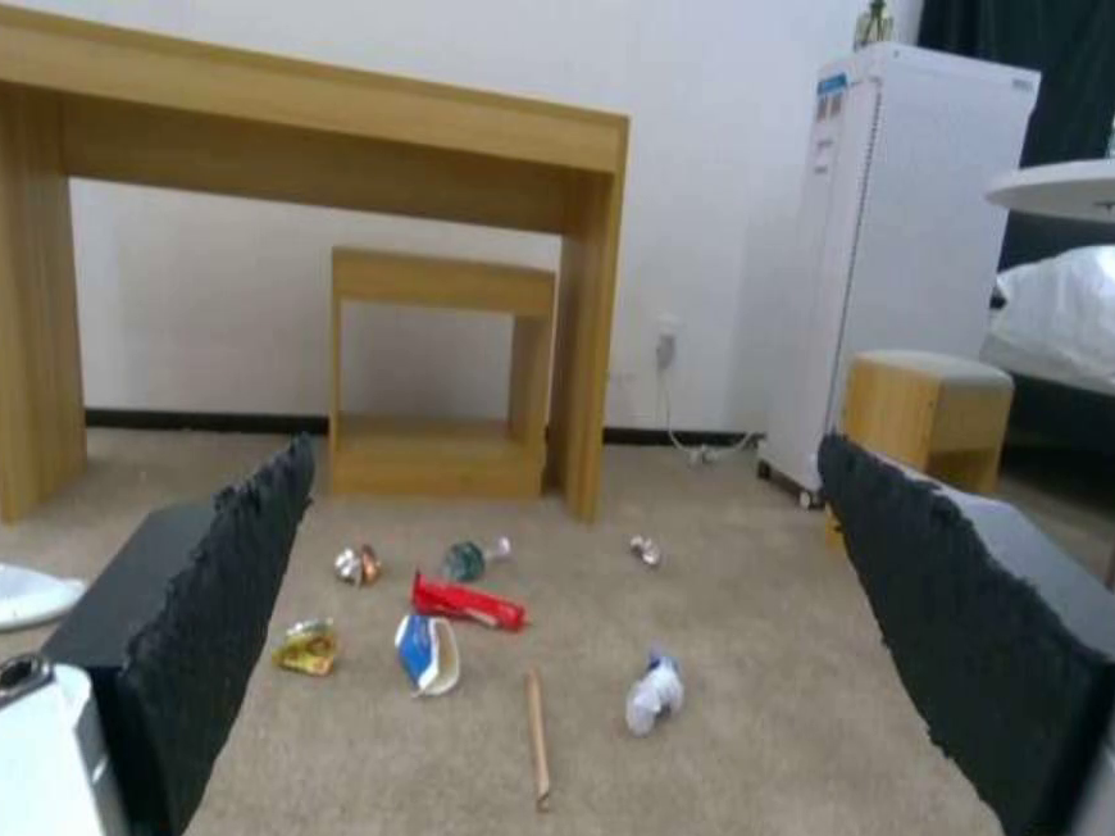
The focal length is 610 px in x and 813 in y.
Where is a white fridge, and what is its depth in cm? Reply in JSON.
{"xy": [916, 130], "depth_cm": 167.5}
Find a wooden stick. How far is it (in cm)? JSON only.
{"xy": [532, 675], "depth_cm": 100.3}
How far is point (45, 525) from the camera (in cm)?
128.2
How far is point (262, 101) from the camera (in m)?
1.258
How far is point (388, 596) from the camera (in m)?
1.189
